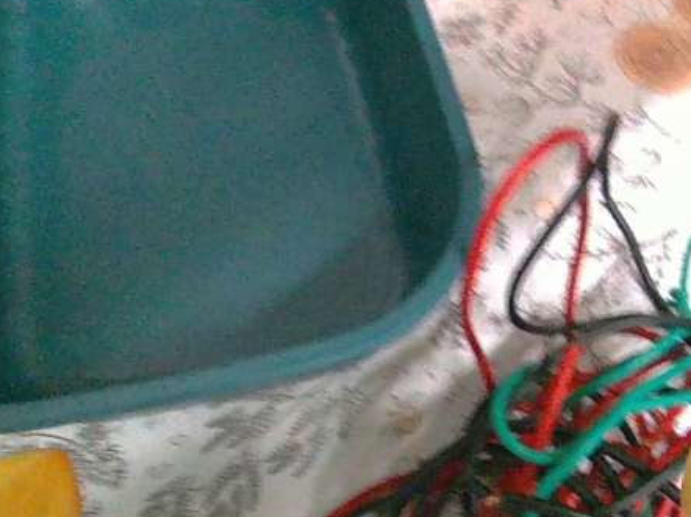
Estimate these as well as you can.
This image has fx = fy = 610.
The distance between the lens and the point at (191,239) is 22 cm.
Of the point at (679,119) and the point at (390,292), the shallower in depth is the point at (390,292).
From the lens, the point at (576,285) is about 20 cm away.
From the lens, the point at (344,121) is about 24 cm away.
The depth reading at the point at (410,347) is 21 cm.
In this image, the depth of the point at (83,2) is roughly 26 cm.
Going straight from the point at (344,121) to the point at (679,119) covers 14 cm.
